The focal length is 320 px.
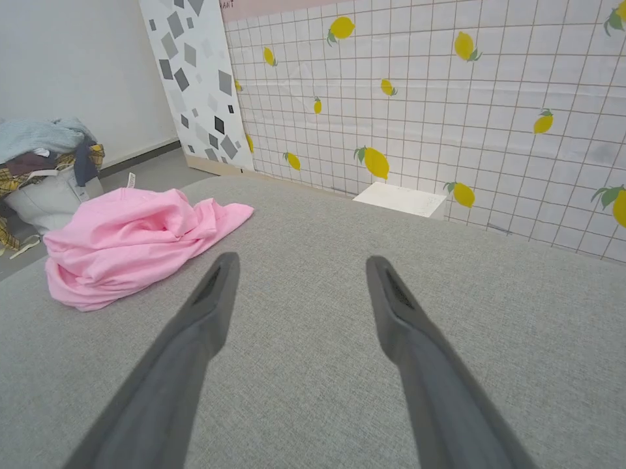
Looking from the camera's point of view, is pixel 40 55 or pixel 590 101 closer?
pixel 590 101

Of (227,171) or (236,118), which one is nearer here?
(236,118)

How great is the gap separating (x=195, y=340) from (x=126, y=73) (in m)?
2.095

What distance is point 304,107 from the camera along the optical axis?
103.8 cm

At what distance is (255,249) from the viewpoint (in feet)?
1.245

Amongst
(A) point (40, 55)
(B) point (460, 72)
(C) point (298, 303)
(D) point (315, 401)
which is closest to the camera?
(D) point (315, 401)

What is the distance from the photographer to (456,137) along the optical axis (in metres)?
0.806

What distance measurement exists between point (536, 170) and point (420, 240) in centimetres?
53.9

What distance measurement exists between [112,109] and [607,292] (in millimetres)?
2085

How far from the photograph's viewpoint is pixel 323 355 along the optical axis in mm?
252

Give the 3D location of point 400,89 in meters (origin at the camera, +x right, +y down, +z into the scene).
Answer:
(0.222, -0.367, 0.829)

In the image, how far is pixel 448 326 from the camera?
0.265 m

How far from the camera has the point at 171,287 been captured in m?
0.337

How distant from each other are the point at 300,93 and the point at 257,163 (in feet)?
1.282

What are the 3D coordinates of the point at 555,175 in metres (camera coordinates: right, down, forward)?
(0.521, -0.127, 0.718)

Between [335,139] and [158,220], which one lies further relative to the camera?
[335,139]

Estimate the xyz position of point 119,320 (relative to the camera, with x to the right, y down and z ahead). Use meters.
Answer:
(-0.192, 0.086, 0.308)

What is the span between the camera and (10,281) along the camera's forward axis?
414 mm

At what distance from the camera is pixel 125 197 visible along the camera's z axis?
41.3cm

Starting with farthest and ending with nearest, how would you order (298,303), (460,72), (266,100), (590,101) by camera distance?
(266,100), (460,72), (590,101), (298,303)

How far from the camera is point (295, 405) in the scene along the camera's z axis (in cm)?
22.2

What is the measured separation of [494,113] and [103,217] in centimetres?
78.4

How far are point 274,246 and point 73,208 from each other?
130.5cm
